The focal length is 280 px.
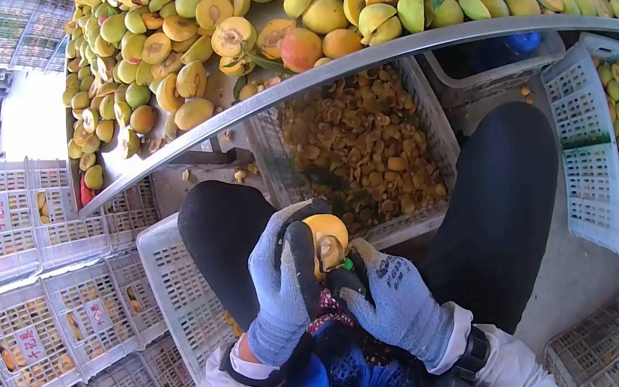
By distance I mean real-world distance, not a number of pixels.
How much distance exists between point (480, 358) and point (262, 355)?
0.756 ft

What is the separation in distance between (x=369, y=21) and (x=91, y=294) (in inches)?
39.56

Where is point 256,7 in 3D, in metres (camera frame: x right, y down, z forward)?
(-0.083, -0.323, 0.392)

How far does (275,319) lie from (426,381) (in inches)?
6.81

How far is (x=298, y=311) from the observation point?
8.71 inches

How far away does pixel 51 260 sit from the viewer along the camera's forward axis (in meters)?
0.52

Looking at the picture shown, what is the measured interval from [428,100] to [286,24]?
0.903 ft

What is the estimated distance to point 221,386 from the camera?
0.795 ft

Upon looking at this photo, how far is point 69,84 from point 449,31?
87.5 centimetres

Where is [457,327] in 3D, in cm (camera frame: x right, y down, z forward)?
(14.8, 12.5, 22.0)

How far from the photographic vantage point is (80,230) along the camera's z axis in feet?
2.11

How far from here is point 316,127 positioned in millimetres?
671

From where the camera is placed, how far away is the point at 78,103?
49.4cm

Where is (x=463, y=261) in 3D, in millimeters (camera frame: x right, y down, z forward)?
(205, 83, 317)

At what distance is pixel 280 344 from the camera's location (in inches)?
9.52

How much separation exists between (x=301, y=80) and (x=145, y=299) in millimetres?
937

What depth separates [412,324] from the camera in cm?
22.4

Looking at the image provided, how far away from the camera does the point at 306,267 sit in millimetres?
218
